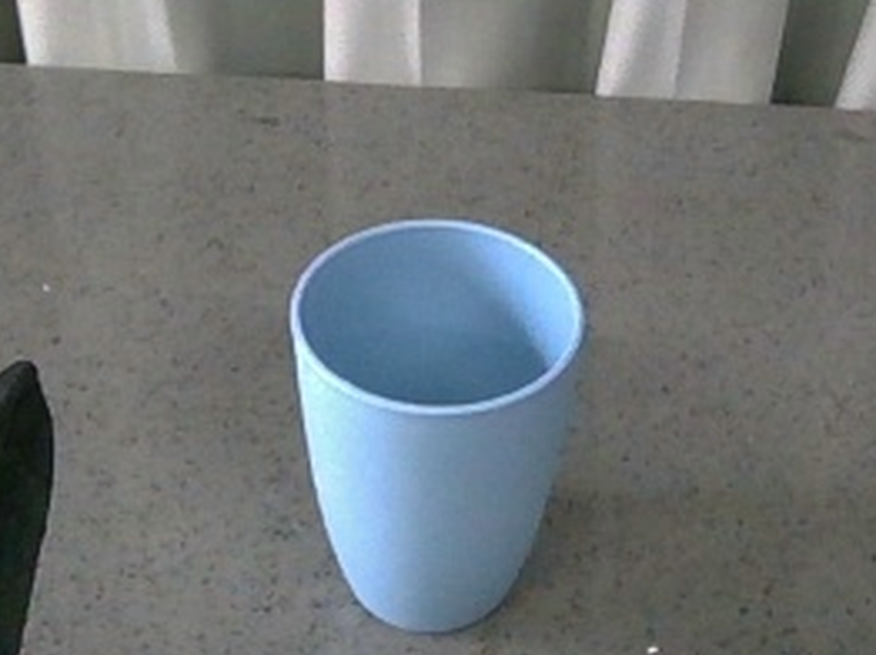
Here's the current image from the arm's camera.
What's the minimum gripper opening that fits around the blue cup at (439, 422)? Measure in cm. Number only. 6.9
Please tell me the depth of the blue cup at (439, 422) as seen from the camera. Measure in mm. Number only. 327
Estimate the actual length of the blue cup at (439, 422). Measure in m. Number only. 0.120
